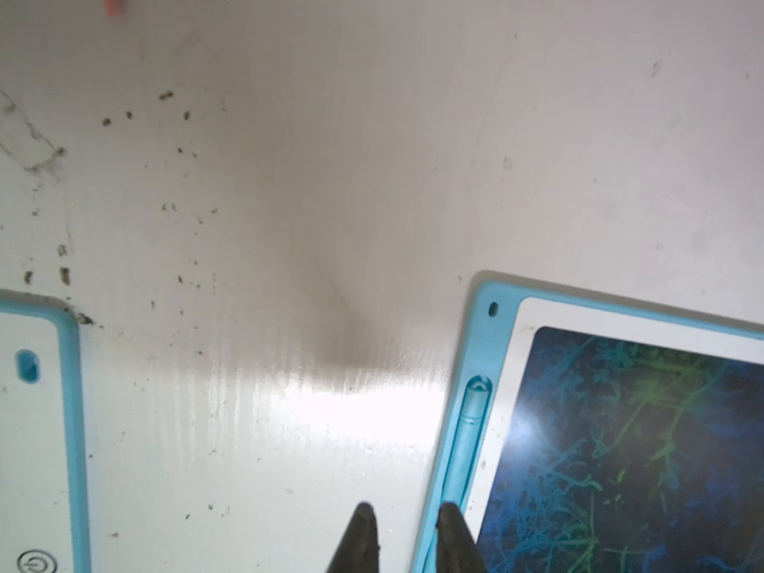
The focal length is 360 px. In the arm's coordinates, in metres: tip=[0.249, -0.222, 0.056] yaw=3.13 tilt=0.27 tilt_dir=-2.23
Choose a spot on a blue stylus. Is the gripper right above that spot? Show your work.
Blue stylus: at (469, 433)
Going straight down, the gripper lands at: (390, 428)
Gap right in the image: about 0.029 m
Gap up in the image: about -0.002 m
Image right, in the arm's axes = (cos(yaw), sin(yaw)) = (cos(3.13), sin(3.13)) = (-1.000, 0.012)
Image up, in the arm's axes = (-sin(yaw), cos(yaw)) = (-0.012, -1.000)
Move = gap right * image right + gap up * image up = 0.029 * (-1.000, 0.012) + (-0.002) * (-0.012, -1.000) = (-0.029, 0.002) m
Goal = tip + move = (0.249, -0.222) + (-0.029, 0.002) = (0.220, -0.220) m
Length of the move = sqrt((-0.029)^2 + 0.002^2) = 0.029 m
Lined up (within 0.02 m)? 0.029 >= 0.02, so no
